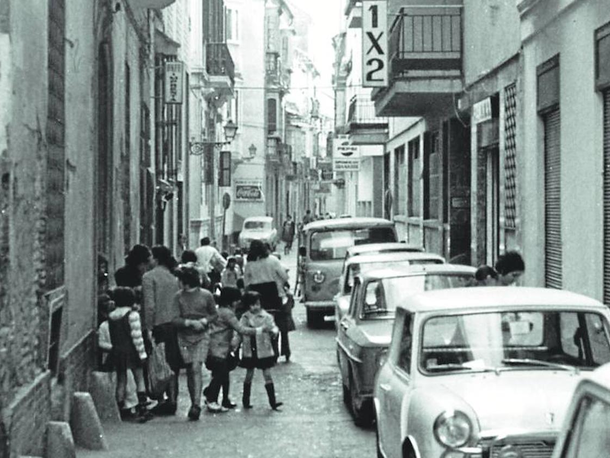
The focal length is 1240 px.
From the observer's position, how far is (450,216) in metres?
24.6

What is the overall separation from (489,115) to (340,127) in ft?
117

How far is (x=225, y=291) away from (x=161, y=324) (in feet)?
3.19

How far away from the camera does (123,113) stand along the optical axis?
16.9 meters

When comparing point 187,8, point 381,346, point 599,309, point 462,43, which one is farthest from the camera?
point 187,8

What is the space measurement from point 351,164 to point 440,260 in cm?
3086

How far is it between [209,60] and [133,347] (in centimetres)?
3035

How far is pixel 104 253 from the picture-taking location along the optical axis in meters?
15.0

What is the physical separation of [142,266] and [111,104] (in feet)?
8.05

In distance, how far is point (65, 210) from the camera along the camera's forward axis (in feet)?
35.8

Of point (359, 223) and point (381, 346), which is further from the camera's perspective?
point (359, 223)

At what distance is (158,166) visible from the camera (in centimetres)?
2555

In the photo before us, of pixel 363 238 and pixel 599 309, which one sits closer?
pixel 599 309

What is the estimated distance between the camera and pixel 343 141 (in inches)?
1862

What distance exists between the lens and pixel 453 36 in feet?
78.2

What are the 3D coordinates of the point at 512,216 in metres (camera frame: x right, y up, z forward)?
(3.12, 0.18, 18.60)

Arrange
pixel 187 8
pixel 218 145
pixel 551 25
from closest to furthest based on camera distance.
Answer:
pixel 551 25
pixel 187 8
pixel 218 145

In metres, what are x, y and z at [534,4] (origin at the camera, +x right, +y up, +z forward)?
(2.98, 2.92, 16.11)

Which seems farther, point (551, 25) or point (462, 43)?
point (462, 43)

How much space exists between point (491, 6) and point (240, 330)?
32.3 feet

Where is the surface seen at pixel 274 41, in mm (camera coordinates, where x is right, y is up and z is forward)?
(-1803, 10991, 72553)

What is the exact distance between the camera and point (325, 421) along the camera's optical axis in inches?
472

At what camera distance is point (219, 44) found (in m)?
41.9
